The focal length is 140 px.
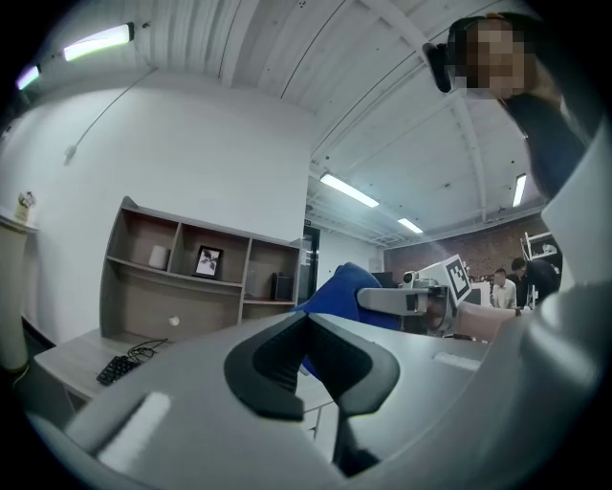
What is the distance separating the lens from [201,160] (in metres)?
0.702

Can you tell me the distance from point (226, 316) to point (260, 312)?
0.176 meters

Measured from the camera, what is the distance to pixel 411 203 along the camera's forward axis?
279.6cm

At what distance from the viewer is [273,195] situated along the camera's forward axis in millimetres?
896

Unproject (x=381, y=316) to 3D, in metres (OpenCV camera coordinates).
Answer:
(0.098, 0.094, 0.162)

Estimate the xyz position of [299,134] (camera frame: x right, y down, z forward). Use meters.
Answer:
(-0.047, -1.026, 1.163)

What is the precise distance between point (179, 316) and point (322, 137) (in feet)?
7.688

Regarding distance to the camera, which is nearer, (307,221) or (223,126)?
(223,126)

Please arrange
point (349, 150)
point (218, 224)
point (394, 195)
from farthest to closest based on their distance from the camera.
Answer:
point (394, 195) > point (349, 150) > point (218, 224)

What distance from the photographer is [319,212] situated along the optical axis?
12.508 feet

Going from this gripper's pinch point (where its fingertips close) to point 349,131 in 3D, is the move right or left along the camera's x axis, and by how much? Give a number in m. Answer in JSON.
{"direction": "right", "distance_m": 0.569}

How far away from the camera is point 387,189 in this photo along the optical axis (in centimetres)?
254.0

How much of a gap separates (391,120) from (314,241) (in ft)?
10.736

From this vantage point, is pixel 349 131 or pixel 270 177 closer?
pixel 270 177

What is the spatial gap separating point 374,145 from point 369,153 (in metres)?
0.151

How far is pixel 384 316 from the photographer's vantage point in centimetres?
16.2

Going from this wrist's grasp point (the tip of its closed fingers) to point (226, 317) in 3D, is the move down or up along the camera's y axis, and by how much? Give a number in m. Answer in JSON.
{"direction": "down", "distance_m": 0.309}

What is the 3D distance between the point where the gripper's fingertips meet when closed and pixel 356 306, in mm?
78

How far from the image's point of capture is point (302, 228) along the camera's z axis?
3.150 feet

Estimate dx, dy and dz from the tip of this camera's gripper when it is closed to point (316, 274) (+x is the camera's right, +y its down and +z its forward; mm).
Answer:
(294, 775, 3704)

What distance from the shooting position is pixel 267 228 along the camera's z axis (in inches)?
32.87

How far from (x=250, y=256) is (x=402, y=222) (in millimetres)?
3608

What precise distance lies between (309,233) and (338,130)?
2.795m

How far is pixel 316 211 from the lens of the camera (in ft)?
12.362

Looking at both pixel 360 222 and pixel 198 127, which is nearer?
pixel 198 127

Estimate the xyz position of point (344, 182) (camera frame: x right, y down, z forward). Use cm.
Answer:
(57.7, -88.7, 195.0)

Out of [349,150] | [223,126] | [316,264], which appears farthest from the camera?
[316,264]
